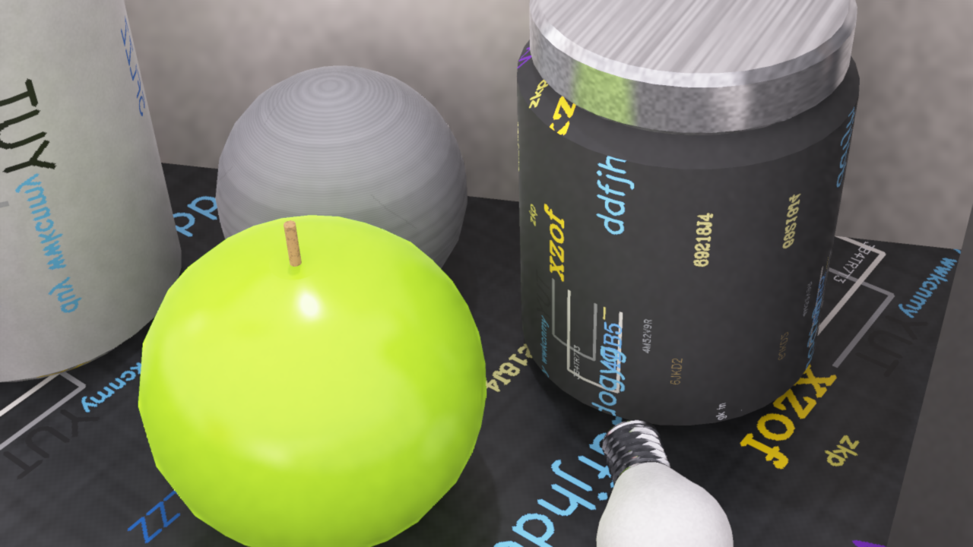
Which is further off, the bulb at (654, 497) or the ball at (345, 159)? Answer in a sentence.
Of the two, the bulb at (654, 497) and the ball at (345, 159), the farther is the ball.
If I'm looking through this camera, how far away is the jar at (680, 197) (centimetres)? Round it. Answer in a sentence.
Relative to the camera, the jar at (680, 197) sits at a depth of 29 centimeters.
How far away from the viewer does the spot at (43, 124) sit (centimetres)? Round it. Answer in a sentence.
Relative to the camera, the spot at (43, 124) sits at a depth of 31 centimeters.
